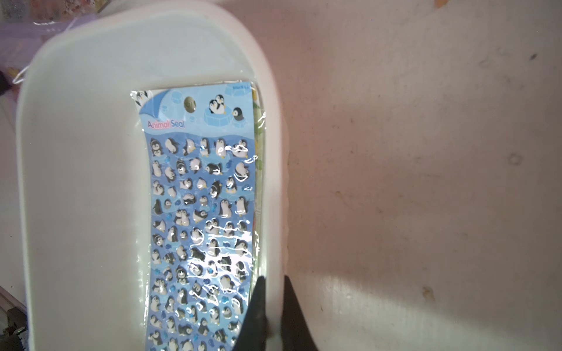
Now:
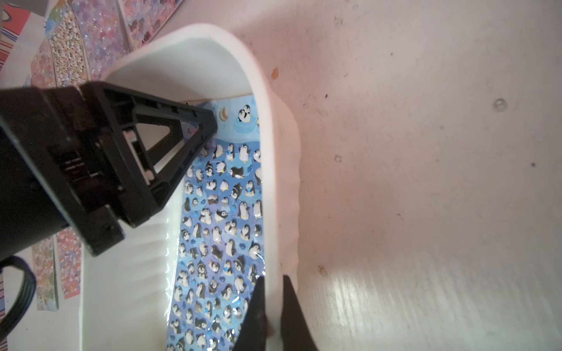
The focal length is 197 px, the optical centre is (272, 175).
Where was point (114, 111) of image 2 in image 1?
moved
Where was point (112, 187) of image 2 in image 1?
moved
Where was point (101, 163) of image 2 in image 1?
moved
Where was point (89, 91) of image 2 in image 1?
moved
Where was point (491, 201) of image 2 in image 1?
out of view
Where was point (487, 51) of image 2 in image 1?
out of view
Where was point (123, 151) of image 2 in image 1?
moved
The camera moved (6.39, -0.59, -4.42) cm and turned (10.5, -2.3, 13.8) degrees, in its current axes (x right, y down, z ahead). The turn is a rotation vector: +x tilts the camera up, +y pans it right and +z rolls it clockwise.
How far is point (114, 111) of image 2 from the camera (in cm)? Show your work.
In image 1: it moved, so can't triangulate
Depth: about 10.6 cm
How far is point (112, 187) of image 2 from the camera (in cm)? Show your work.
In image 1: it moved, so can't triangulate
Depth: about 10.6 cm
